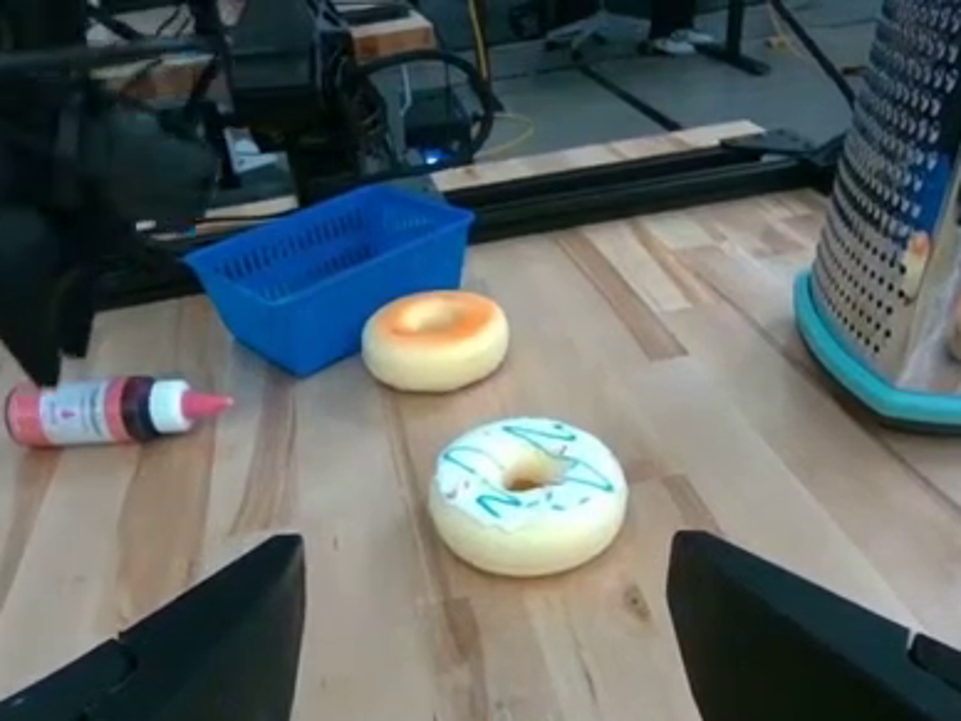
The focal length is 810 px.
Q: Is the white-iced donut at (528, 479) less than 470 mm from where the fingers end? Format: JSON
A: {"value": true}
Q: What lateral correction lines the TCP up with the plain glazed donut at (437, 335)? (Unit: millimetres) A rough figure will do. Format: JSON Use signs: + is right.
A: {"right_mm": -6}
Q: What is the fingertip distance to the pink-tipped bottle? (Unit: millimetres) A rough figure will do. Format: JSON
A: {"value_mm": 358}
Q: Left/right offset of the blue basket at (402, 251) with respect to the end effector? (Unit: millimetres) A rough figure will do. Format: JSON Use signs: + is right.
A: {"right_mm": -26}
